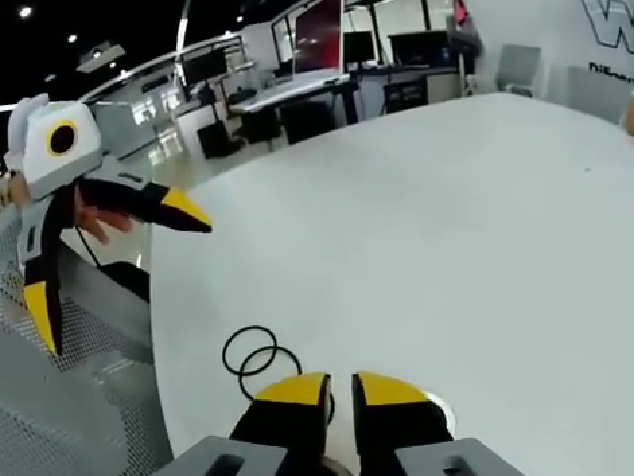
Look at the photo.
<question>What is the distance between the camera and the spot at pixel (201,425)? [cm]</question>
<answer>14.6 cm</answer>
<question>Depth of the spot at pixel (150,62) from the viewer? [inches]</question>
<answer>156.2 in</answer>
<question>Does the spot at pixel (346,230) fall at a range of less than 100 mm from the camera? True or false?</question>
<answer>False</answer>
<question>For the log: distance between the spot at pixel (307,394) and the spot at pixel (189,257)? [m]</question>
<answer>0.273 m</answer>
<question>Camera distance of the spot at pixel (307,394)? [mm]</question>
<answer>84 mm</answer>
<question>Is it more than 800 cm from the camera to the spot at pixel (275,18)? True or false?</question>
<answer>False</answer>
